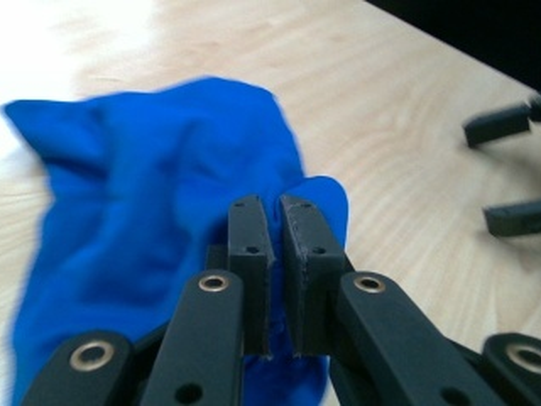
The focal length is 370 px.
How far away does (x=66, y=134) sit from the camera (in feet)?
0.608

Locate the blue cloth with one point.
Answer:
[151, 220]

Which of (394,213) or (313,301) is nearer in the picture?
(313,301)

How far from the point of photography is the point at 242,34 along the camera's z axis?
13.07 inches

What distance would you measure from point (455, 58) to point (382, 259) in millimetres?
289

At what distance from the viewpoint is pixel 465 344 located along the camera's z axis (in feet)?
0.630

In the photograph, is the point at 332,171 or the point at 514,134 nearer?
the point at 332,171

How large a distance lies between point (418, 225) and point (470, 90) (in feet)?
0.650

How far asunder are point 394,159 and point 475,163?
6.9 cm

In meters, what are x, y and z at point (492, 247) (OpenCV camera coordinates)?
(0.136, 0.028, 0.238)

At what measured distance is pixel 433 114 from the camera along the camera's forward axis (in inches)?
12.54

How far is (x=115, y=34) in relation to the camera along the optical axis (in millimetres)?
289

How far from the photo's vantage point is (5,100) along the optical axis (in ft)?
0.717

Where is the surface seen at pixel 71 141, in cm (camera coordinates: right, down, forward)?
(-10.5, -3.3, 18.4)

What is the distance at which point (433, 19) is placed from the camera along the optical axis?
461mm

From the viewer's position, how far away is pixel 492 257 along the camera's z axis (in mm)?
233

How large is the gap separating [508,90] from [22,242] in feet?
1.402

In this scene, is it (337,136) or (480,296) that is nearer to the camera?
(480,296)
